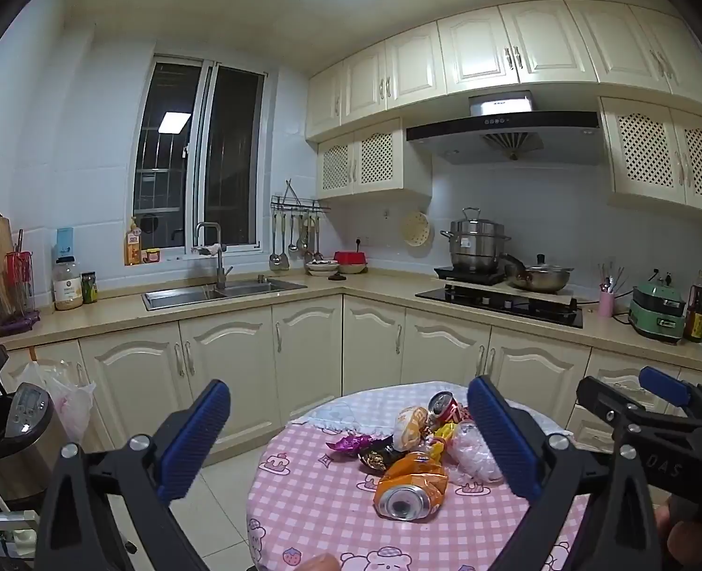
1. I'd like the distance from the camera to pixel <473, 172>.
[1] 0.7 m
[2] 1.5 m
[2]
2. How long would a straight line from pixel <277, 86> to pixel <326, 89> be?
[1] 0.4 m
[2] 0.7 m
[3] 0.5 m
[1]
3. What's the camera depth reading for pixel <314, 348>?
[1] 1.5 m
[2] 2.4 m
[1]
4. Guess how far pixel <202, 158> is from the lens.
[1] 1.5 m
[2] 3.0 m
[1]
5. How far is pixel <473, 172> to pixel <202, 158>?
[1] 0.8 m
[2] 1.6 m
[2]
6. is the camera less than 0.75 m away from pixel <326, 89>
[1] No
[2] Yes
[1]
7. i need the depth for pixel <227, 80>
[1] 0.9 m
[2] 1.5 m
[2]
